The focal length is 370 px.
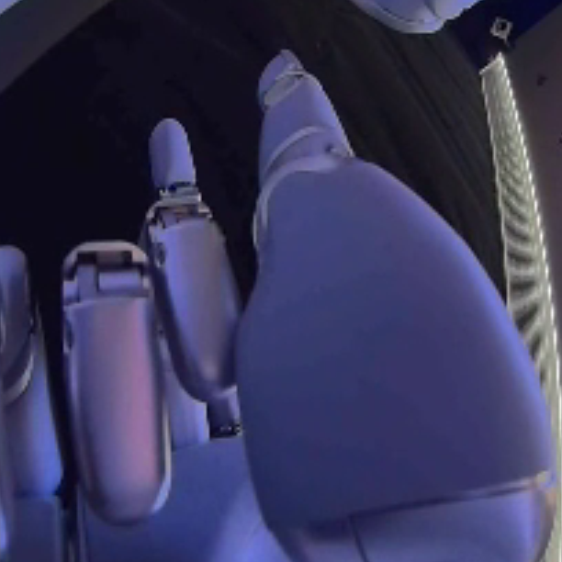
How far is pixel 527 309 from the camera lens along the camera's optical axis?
1.394 meters

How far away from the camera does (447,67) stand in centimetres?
193.4

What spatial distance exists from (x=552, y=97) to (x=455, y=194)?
1.180 meters

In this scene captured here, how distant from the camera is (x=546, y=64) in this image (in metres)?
1.935

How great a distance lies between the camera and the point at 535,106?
1.881 metres

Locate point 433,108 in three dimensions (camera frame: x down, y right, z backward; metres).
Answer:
(-0.607, 0.701, -1.523)

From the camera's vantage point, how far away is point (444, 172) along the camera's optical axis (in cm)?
136.6

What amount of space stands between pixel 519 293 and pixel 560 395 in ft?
1.495

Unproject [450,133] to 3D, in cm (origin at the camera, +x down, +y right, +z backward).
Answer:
(-52.8, 79.3, -156.2)

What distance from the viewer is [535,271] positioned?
1.445m

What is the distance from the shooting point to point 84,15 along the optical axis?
30.7 centimetres

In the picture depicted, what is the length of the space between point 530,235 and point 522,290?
25.7 centimetres

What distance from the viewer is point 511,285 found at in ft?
4.987

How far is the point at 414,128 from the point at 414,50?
56.2cm

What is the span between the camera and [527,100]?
1.967m

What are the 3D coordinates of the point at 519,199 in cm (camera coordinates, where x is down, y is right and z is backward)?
(-30.7, 126.1, -171.2)
